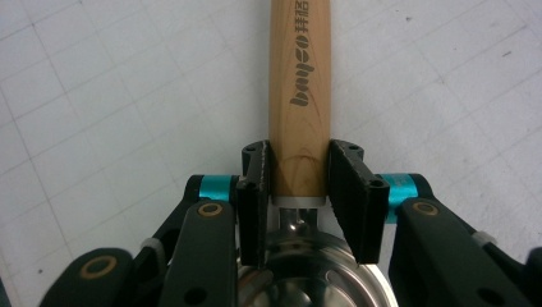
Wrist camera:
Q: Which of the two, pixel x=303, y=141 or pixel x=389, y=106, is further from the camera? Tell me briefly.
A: Comparing pixel x=303, y=141 with pixel x=389, y=106, the object at greater depth is pixel x=389, y=106.
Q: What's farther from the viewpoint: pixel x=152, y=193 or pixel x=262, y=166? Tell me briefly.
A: Between pixel x=152, y=193 and pixel x=262, y=166, the object deeper in the scene is pixel x=152, y=193.
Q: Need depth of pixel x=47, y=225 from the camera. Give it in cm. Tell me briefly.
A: The range from the camera to pixel x=47, y=225 is 11.0 cm.
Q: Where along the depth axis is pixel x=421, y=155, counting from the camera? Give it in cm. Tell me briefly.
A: Pixel x=421, y=155 is at a depth of 11.3 cm.
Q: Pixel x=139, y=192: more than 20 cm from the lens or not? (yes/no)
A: no
